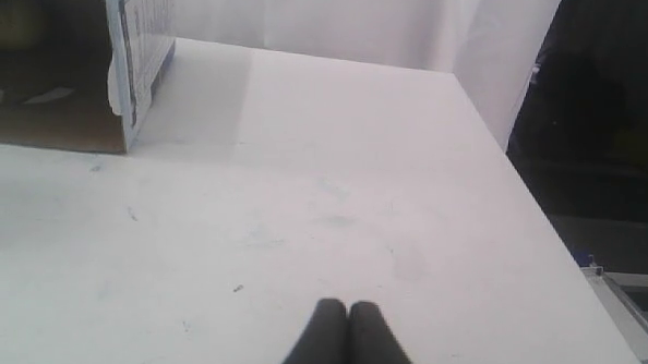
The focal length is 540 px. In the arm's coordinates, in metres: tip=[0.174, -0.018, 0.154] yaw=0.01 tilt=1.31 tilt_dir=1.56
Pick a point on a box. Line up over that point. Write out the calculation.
Box: pixel (122, 36)
Going straight down, the gripper lands: below the image
Error right in the image ≈ -0.171 m
Error up in the image ≈ 0.349 m
Image right, in the arm's axes = (cos(yaw), sin(yaw)) = (cos(0.01), sin(0.01)) = (1.000, 0.010)
Image up, in the arm's axes = (-sin(yaw), cos(yaw)) = (-0.010, 1.000)
Move = error right × image right + error up × image up = -0.171 × (1.000, 0.010) + 0.349 × (-0.010, 1.000) = (-0.174, 0.347) m
Target = tip + move = (0.174, -0.018) + (-0.174, 0.347) = (0.000, 0.329) m
Length of the move = √((-0.174)² + 0.347²) = 0.388 m
Lined up to begin with (within 0.02 m)? 0.388 ≥ 0.02, so no
